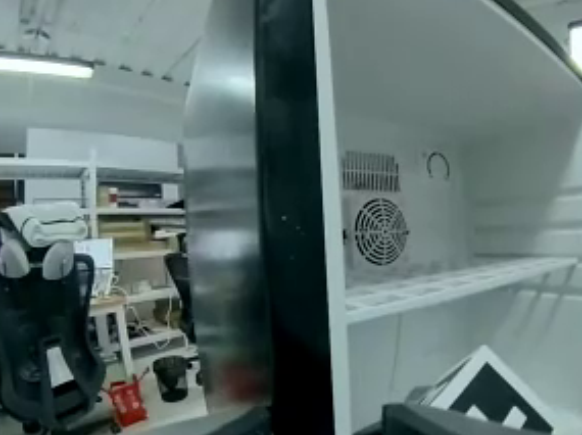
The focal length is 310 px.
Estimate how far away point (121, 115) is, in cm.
301.2
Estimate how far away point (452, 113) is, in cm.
33.9
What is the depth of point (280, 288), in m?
0.098
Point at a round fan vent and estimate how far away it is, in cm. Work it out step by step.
Pixel: (376, 229)
Endpoints: (380, 199), (380, 266)
Span in the image = 266 − 199 = 67 px
Actual span ≈ 8.2 cm
Distance = focal length × actual span / span in the image = 310 × 8.2 / 67 = 37.9 cm
